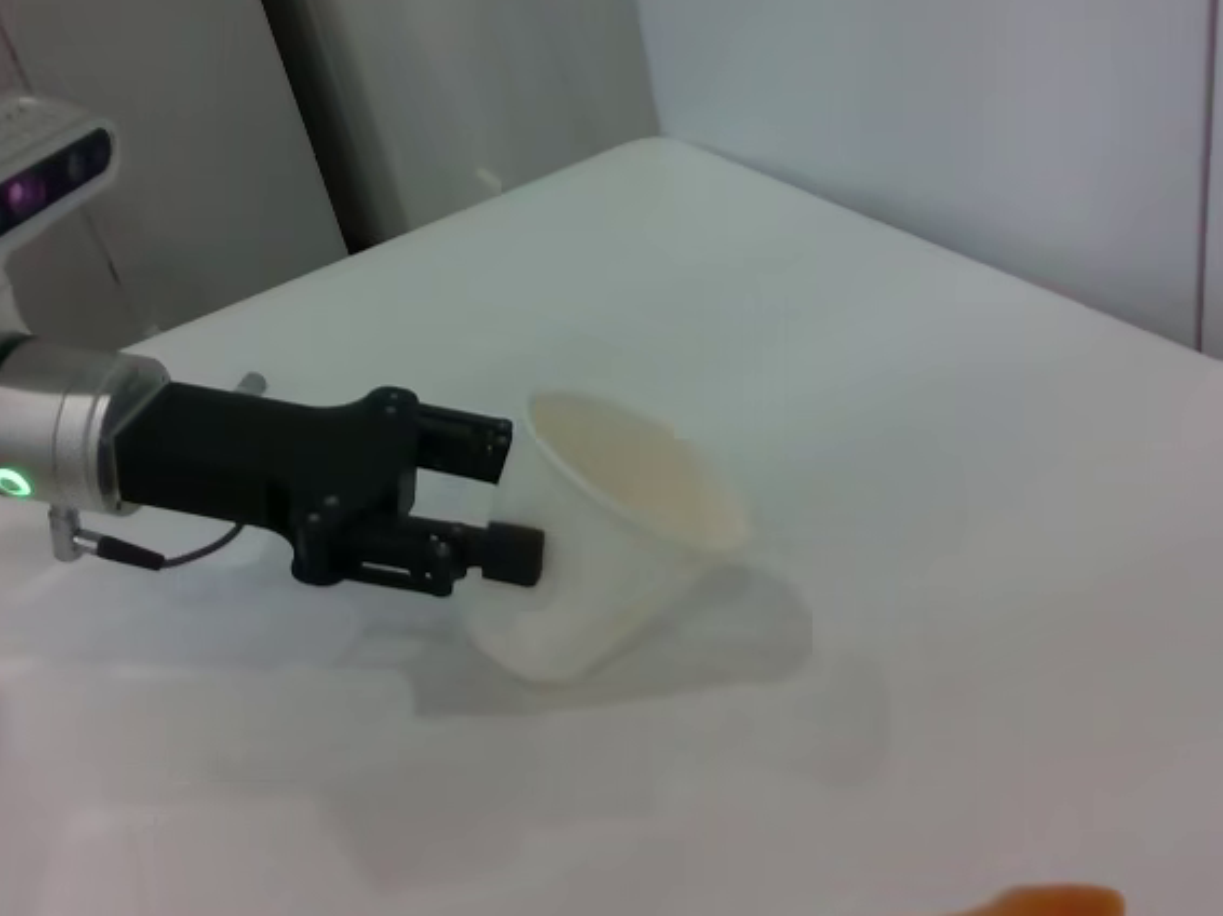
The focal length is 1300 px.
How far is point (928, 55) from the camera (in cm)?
65.2
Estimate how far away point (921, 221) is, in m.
0.714
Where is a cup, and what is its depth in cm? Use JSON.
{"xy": [606, 528], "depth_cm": 42.9}
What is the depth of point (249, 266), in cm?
170.0
